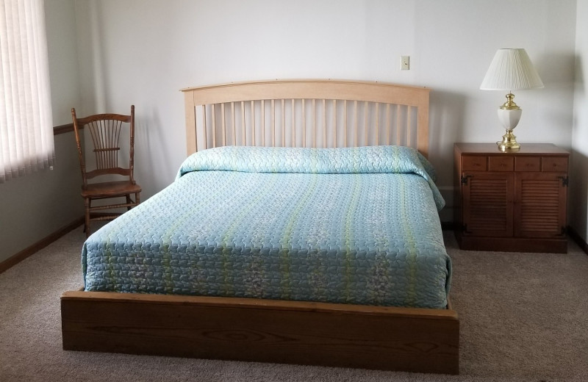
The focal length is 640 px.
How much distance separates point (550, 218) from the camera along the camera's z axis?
3.79m

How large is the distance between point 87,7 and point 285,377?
3178 mm

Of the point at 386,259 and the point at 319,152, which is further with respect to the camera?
the point at 319,152

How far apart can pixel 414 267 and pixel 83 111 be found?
10.0 feet

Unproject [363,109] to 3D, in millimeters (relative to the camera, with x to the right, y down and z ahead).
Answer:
(463, -541, 4270)

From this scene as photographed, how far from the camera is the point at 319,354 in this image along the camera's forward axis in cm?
241

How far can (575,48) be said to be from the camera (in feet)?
13.2

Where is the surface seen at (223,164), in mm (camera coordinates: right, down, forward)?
(-429, -164, 3920)

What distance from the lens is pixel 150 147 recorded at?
455 centimetres

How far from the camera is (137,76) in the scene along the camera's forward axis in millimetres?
4465

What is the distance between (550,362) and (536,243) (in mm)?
1465

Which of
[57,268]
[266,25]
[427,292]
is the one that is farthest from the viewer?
[266,25]

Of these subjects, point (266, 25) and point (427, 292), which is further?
point (266, 25)

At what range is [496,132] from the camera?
4.20 metres

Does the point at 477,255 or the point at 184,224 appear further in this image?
the point at 477,255

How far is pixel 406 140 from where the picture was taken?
13.8 feet

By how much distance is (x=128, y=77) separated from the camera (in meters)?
4.47

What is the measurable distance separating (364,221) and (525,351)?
2.70 ft

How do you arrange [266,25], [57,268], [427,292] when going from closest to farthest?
[427,292]
[57,268]
[266,25]

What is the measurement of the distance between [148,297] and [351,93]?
2.20 metres

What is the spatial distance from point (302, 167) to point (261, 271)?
1.48 metres

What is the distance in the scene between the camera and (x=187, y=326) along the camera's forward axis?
247cm

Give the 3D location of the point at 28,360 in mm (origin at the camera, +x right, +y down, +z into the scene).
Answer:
(-1052, 671, 2537)
